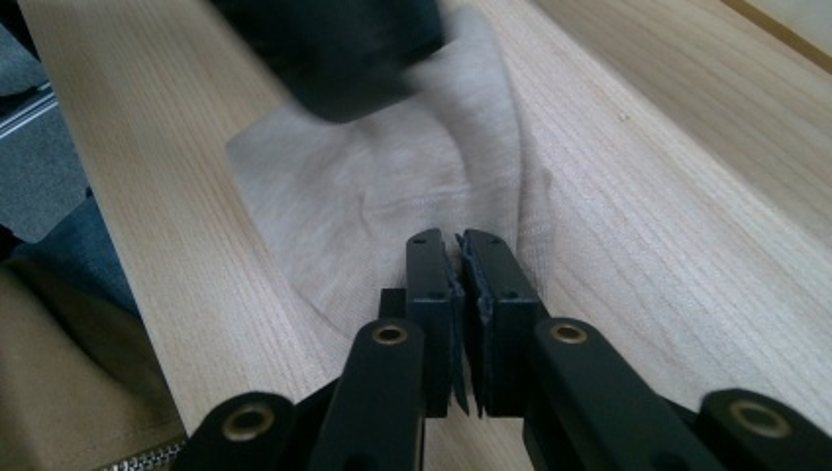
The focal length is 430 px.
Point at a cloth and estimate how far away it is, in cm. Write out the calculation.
Location: (428, 165)
Edge pixels: (265, 242), (528, 138)
Size in pixels = sqrt((528 - 265)**2 + (242 - 138)**2) = 283 px
Actual size ~ 9.0 cm
Distance = focal length * actual size / size in pixels = 430 * 9.0 / 283 = 13.7 cm
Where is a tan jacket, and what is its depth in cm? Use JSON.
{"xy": [87, 411], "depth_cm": 15.9}
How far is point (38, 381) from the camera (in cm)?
16.1
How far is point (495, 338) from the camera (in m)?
0.067
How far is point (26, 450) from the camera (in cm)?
14.8
